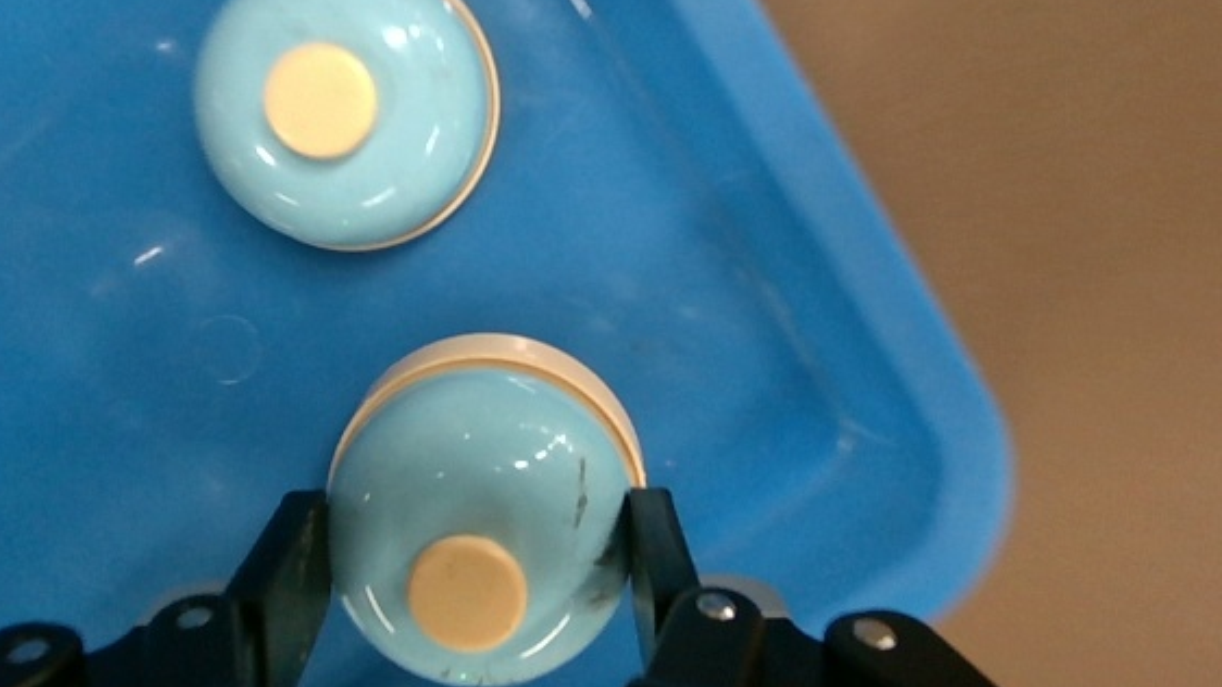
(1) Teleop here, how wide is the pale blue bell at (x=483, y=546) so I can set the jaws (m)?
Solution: 0.05 m.
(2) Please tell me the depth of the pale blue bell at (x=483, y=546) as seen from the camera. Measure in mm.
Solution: 136 mm.
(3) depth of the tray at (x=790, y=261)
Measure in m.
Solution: 0.19 m.
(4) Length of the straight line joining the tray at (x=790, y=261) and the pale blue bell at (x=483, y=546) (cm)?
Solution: 9 cm.
